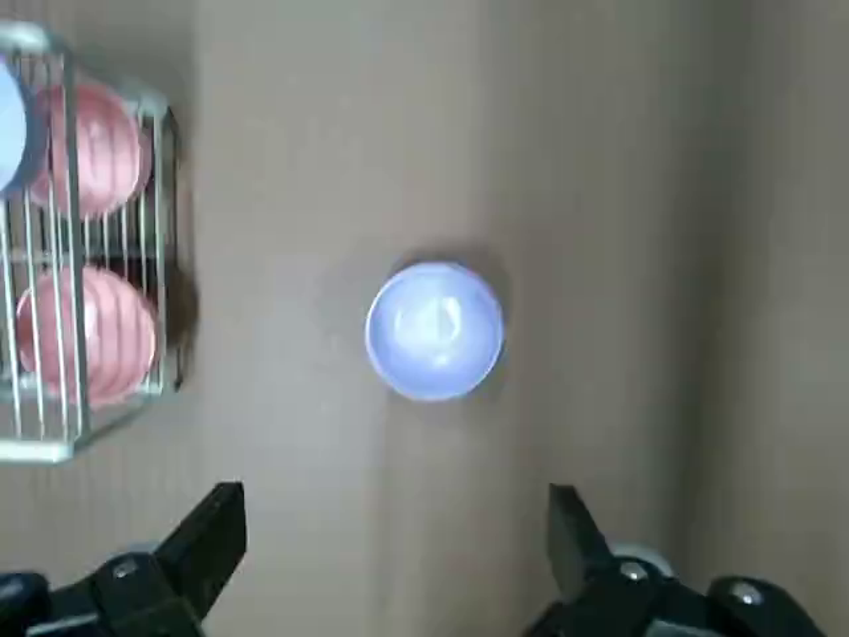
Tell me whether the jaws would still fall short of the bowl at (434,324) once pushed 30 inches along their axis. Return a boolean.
False
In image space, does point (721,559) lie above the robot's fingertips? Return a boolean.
False
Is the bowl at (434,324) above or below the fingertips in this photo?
Above
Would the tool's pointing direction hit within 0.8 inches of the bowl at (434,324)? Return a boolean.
True
